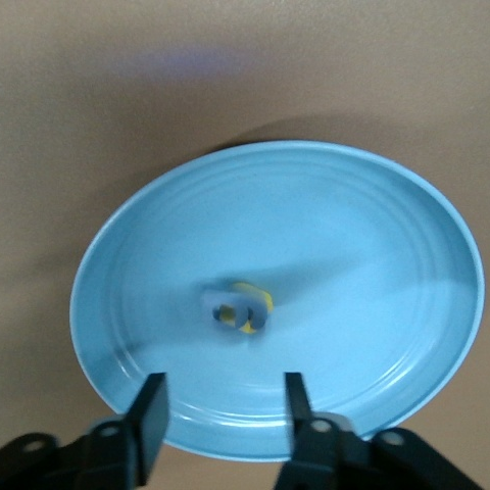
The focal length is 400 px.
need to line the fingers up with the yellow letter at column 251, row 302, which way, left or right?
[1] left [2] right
2
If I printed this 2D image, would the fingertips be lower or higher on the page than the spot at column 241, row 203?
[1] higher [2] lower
2
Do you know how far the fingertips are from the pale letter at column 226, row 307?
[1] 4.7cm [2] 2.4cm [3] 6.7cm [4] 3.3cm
1
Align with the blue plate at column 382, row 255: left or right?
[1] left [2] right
2
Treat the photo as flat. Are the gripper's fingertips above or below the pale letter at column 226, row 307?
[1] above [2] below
2
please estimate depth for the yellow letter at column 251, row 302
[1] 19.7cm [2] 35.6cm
1
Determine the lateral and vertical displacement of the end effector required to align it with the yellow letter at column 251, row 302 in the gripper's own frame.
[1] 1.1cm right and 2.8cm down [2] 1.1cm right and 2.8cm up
2
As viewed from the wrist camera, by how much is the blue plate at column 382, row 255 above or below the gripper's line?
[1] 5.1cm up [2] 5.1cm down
1
